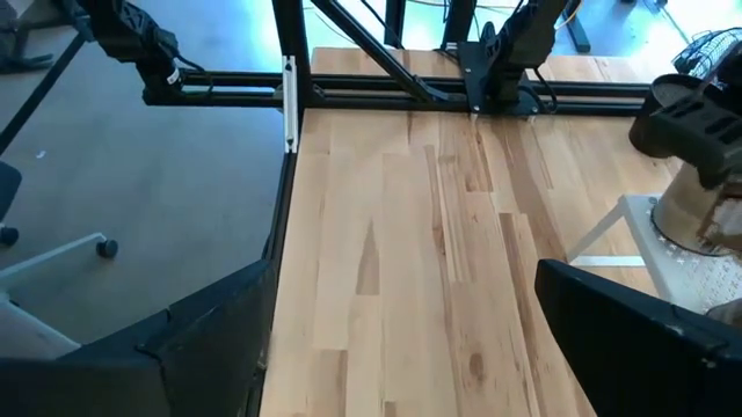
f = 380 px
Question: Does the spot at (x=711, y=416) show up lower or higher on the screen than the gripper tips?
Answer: lower

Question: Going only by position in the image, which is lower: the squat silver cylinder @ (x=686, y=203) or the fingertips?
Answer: the fingertips

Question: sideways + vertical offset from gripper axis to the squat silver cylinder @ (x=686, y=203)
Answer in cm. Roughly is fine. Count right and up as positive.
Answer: 27, -6

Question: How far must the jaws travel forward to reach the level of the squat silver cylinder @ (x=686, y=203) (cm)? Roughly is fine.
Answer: 23

